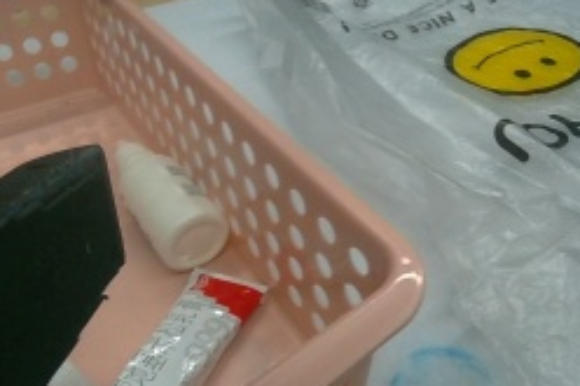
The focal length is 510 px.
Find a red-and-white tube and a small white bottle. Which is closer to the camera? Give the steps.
Red-and-white tube: pixel (167, 370), depth ≈ 17.3 cm
Small white bottle: pixel (167, 211), depth ≈ 20.8 cm
Compare the depths: 17.3 < 20.8
Answer: red-and-white tube
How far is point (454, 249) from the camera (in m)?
0.240
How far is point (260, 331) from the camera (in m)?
0.201
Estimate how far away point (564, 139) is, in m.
0.302
